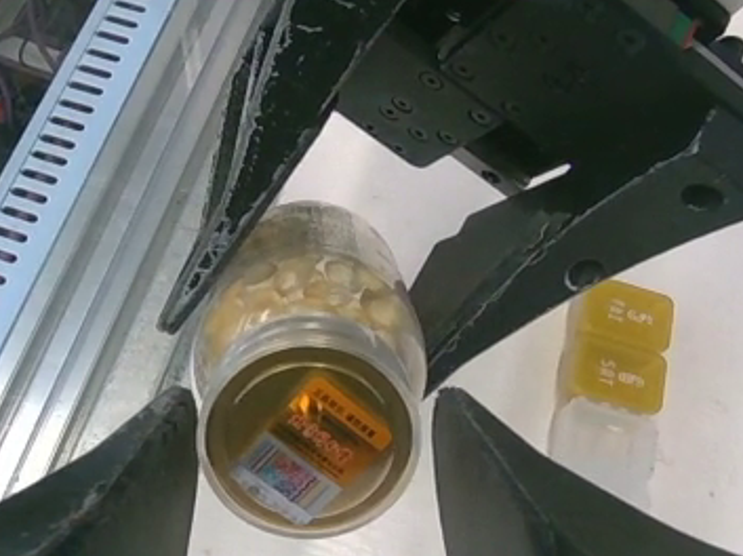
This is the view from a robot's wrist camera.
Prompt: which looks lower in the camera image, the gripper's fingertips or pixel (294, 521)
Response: Pixel (294, 521).

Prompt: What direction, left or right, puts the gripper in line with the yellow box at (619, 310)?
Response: Right.

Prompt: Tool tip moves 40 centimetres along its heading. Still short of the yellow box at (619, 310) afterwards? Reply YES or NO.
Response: NO.

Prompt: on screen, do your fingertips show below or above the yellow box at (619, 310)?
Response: Below.

